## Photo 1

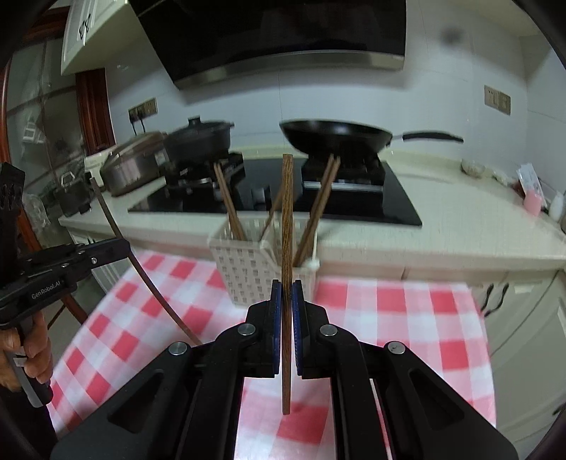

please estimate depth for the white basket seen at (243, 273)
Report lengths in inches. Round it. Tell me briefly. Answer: Somewhere near 13 in.
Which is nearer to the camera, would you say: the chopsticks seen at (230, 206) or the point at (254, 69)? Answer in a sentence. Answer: The chopsticks seen at (230, 206) are nearer the lens.
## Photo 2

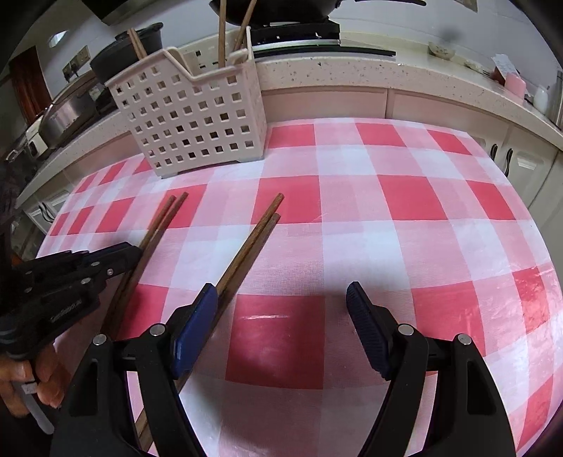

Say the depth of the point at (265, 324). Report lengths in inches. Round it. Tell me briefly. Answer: Depth: 5 in.
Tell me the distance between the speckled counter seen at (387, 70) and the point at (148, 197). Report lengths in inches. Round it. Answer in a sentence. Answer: I get 13 in.
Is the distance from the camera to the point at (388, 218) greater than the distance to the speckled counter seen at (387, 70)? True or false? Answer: false
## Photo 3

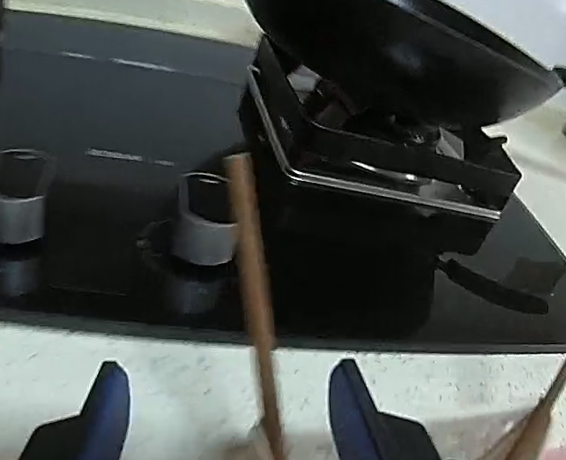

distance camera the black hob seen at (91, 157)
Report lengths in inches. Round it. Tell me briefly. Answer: 14 in.
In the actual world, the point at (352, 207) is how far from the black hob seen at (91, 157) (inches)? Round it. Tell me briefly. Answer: Looks like 7 in.
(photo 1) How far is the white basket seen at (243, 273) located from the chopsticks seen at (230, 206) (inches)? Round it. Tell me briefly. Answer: Roughly 4 in.
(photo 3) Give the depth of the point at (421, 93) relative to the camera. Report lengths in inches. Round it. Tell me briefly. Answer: About 14 in from the camera.
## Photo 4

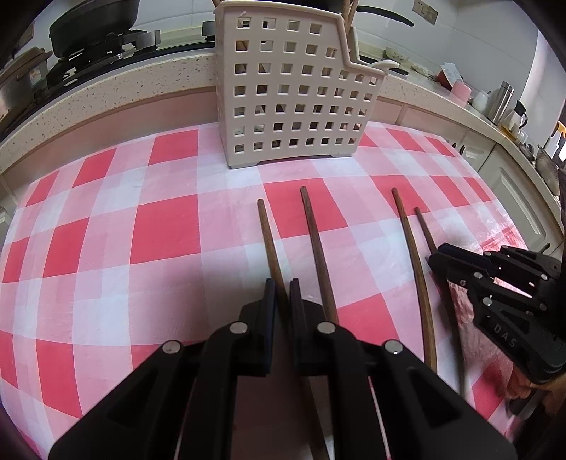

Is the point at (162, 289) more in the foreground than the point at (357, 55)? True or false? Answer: true
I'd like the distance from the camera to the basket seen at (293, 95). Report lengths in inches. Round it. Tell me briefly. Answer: Roughly 6 in.
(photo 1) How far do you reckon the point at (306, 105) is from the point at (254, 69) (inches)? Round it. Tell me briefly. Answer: About 10 in.
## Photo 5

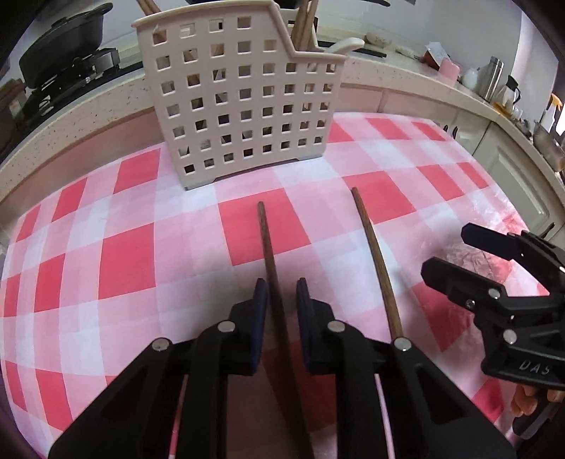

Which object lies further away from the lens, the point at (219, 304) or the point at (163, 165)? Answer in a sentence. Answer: The point at (163, 165) sits farther back.
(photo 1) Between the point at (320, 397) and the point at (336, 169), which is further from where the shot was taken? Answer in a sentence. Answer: That's the point at (336, 169).
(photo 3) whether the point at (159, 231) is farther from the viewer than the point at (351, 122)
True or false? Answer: false
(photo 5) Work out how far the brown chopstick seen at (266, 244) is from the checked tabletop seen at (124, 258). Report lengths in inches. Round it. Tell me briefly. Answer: Somewhere around 4 in.
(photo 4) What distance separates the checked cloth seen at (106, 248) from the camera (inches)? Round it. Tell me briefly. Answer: Somewhere near 5 in.
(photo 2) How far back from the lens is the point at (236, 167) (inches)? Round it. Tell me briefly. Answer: 9 in.
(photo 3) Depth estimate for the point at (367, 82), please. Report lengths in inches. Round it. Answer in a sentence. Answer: I'd say 14 in.
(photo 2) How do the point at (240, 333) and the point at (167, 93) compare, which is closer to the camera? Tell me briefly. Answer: The point at (240, 333), I think.
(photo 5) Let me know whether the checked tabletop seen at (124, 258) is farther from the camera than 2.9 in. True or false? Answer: true
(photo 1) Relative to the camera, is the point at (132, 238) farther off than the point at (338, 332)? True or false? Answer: true
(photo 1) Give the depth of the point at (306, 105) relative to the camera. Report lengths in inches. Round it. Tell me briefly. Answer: Roughly 29 in from the viewpoint.
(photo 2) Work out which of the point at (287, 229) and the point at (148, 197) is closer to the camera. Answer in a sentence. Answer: That's the point at (287, 229).
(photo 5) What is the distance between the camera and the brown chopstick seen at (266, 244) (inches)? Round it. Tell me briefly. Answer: Maybe 6 in.
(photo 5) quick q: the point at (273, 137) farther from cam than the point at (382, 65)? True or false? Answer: false
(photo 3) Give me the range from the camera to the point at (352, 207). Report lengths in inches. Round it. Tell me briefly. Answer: 16 in from the camera.
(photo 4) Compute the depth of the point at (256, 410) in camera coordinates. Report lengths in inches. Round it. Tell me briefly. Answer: Around 3 in.
